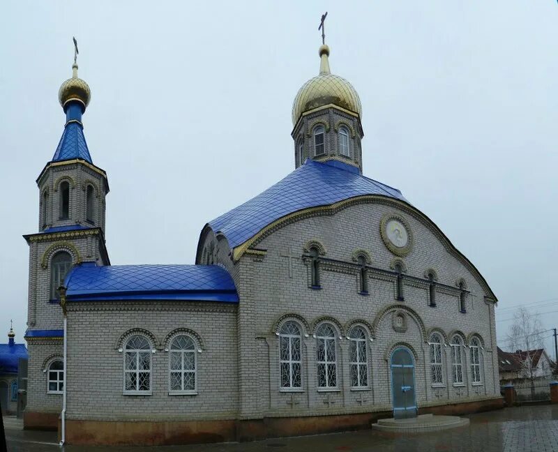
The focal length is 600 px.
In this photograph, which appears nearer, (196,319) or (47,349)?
(196,319)

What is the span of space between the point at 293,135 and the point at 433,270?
7821 mm

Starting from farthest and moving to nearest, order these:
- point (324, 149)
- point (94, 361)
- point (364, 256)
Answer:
point (324, 149) → point (364, 256) → point (94, 361)

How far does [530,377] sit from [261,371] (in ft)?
99.9

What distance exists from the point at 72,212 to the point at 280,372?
836cm

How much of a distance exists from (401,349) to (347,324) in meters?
2.49

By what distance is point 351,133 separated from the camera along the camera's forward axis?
22234 mm

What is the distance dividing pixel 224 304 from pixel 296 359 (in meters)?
2.40

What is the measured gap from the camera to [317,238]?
16031 millimetres

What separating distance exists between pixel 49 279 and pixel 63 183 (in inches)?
119

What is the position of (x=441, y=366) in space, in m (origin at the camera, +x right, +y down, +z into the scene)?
(5.12, 4.42, 18.73)

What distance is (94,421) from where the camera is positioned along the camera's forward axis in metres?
13.1

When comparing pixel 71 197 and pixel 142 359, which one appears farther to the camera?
pixel 71 197

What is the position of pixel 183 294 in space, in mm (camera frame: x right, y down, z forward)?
(-2225, 1589, 13914)

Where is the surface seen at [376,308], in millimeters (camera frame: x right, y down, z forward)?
(2765, 2349, 16922)

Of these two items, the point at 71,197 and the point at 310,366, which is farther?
the point at 71,197

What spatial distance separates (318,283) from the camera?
1572cm

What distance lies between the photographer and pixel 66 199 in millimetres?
18750

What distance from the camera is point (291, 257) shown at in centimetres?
1533

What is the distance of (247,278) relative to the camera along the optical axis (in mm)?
14320

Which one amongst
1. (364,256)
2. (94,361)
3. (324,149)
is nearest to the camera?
(94,361)

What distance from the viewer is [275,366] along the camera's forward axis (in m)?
14.4

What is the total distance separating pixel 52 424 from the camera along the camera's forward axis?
16594mm
